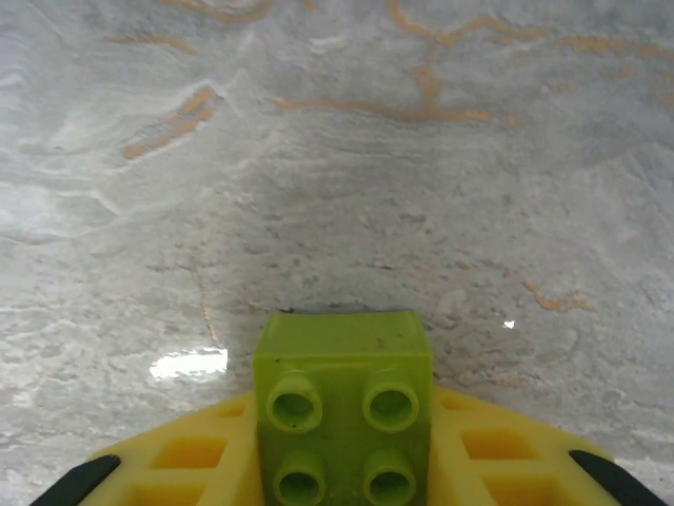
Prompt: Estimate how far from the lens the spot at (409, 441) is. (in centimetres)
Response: It's roughly 7 cm from the lens.

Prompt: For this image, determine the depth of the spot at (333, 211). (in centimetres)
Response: 9 cm or so.

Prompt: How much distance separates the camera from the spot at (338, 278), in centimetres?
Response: It's about 9 cm away.

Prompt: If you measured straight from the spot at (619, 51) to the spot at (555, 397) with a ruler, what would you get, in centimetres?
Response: 7 cm

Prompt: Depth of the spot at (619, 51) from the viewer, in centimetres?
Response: The depth is 8 cm.

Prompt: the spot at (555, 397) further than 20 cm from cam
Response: No.

